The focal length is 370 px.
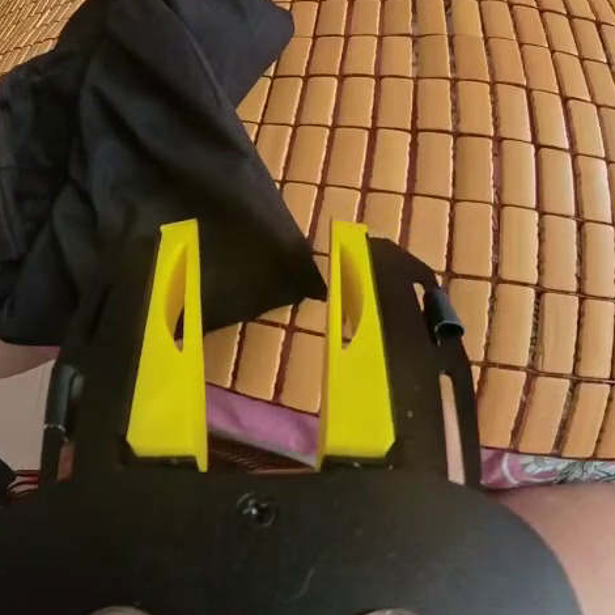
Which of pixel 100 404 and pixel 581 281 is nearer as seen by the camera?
pixel 100 404

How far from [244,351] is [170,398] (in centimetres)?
12.3

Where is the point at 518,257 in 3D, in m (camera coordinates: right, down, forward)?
(0.106, -0.020, 0.171)

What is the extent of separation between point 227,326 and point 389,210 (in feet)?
0.344

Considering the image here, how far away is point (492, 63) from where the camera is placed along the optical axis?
0.600 feet

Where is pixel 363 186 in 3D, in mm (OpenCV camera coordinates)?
(31, -64, 191)

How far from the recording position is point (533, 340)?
0.165m

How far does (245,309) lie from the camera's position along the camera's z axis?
0.617 feet

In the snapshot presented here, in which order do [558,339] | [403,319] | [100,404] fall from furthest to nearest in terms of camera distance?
[558,339]
[403,319]
[100,404]

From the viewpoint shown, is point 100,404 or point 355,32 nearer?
point 100,404

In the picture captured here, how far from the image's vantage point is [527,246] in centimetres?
17.0

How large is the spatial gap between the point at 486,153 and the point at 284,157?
11.5cm

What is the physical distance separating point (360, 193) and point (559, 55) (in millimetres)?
170

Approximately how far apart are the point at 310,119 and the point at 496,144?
11.0cm

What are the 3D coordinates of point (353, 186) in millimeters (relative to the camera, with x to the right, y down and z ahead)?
(26, -64, 192)

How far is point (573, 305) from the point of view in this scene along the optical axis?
0.533 feet

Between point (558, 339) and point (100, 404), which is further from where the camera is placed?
point (558, 339)

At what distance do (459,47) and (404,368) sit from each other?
219 mm

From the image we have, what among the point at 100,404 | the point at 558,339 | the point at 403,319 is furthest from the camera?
the point at 558,339

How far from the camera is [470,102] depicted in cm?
18.3

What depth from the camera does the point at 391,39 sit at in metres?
0.198

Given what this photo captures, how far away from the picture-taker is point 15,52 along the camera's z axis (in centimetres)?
28.9

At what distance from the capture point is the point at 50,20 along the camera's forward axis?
0.291 meters
